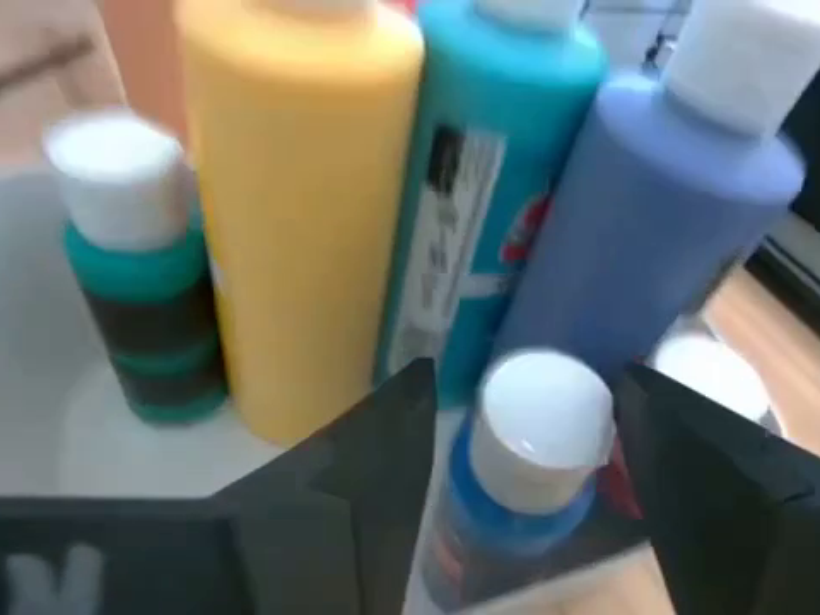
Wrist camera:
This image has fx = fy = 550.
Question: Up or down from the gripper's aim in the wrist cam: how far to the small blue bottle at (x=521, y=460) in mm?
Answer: down: 5mm

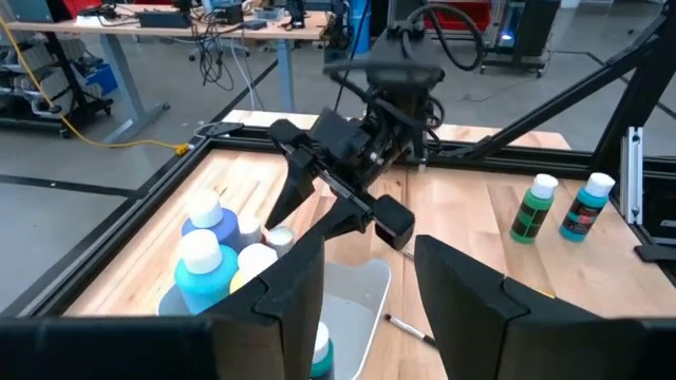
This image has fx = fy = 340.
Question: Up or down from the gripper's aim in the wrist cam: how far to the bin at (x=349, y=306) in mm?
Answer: down: 202mm

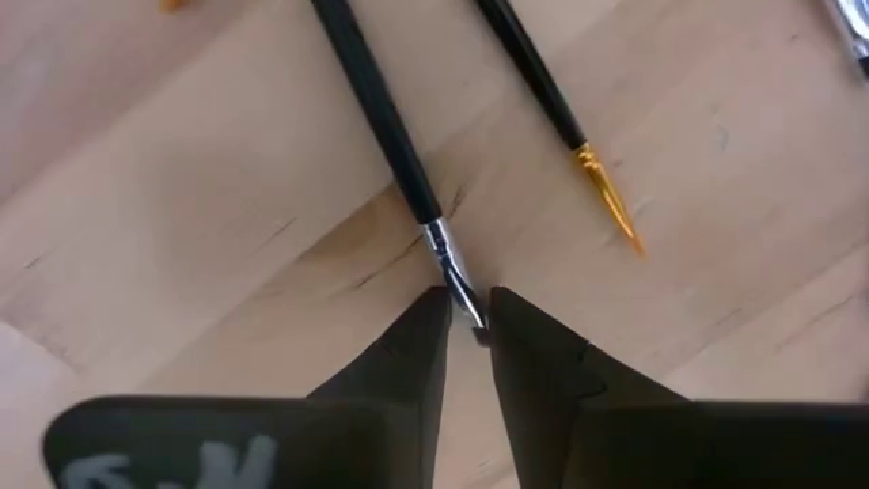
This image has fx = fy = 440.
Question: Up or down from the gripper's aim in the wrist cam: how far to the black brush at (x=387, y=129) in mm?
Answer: up: 47mm

